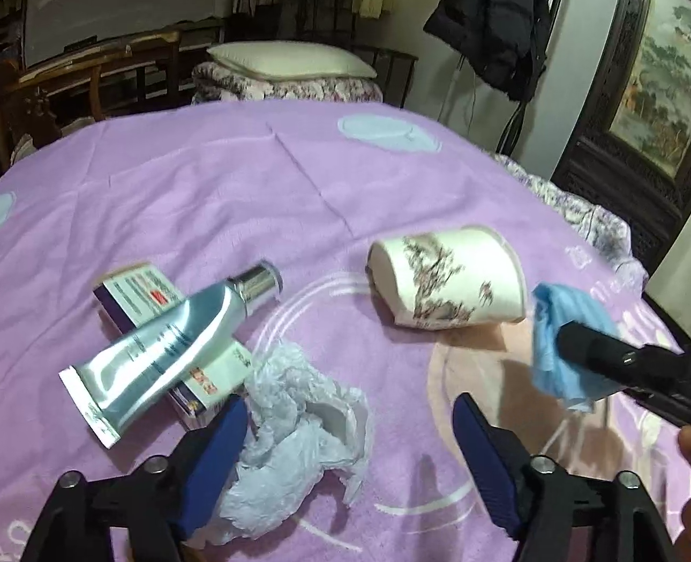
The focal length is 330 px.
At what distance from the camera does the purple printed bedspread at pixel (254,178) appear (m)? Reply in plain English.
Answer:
The distance between the lens and the purple printed bedspread at pixel (254,178) is 0.291m.
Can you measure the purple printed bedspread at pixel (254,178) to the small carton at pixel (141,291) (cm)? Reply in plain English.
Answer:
The estimated distance from the small carton at pixel (141,291) to the purple printed bedspread at pixel (254,178) is 17.0cm.
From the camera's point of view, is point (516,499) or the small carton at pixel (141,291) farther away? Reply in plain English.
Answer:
From the camera's viewpoint, the farther of the small carton at pixel (141,291) and point (516,499) is the small carton at pixel (141,291).
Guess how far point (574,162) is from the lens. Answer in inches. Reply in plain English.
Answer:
Measured from the camera, point (574,162) is 40.9in away.
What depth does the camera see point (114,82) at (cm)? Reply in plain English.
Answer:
The distance between the lens and point (114,82) is 180.5cm.
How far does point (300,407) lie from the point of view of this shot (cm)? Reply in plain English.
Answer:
Measured from the camera, point (300,407) is 11.9cm away.
